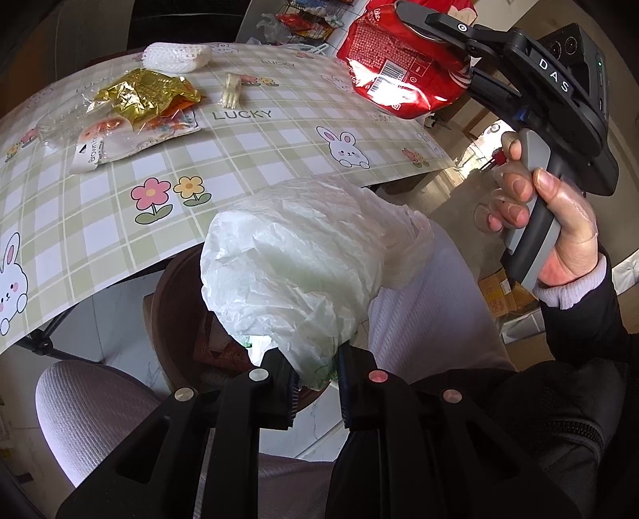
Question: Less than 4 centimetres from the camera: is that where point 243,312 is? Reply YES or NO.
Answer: NO

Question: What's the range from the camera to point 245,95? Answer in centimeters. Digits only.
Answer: 31.3

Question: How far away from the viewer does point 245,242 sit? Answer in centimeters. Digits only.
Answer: 11.4

